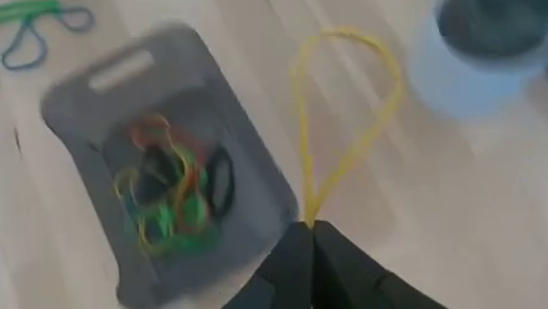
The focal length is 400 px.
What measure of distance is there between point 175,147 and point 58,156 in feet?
0.383

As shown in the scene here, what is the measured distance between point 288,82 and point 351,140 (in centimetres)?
8.4

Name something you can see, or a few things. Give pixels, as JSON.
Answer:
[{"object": "yellow rubber band", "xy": [346, 106]}]

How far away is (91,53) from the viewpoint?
1.357 ft

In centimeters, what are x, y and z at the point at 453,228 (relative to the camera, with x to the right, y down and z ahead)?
(15.2, 6.3, 34.4)

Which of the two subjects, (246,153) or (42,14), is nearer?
(246,153)

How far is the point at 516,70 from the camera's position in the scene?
30.7 cm

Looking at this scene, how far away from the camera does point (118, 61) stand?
1.052 ft

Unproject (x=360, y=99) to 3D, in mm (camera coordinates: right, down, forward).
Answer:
(81, -51, 387)

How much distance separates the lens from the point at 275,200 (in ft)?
1.168

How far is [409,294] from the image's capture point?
0.066m

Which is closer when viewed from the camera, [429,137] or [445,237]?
[445,237]

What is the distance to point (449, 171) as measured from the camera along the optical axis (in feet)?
1.183

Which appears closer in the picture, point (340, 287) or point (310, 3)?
point (340, 287)

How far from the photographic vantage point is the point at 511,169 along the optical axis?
0.360 m

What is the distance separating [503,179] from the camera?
0.357 meters

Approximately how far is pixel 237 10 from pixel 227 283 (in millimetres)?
273

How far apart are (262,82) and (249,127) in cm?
4.9
